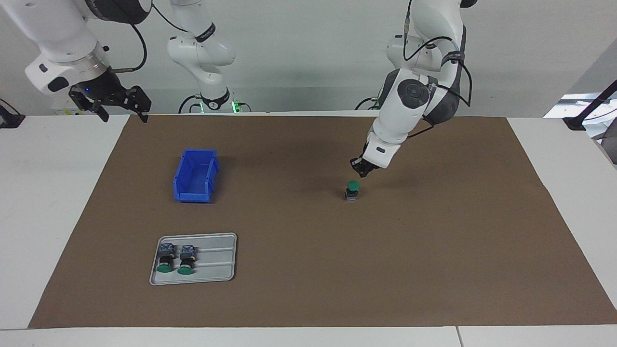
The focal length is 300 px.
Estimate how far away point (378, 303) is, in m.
0.819
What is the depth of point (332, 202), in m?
1.005
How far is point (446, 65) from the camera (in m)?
0.725
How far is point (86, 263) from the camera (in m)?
0.865
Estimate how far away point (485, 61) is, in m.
1.794
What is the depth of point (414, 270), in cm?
87.6
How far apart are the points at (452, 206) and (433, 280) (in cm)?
27.4
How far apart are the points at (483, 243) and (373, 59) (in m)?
1.229
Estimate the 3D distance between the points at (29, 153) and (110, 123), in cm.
28.4
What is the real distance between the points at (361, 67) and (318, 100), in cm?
36.0
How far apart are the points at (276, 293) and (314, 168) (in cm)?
44.8
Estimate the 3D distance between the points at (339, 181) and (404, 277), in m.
0.375
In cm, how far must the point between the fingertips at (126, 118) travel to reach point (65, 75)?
20.1
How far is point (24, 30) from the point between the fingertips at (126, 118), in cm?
27.7
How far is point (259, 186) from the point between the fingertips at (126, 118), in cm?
45.5
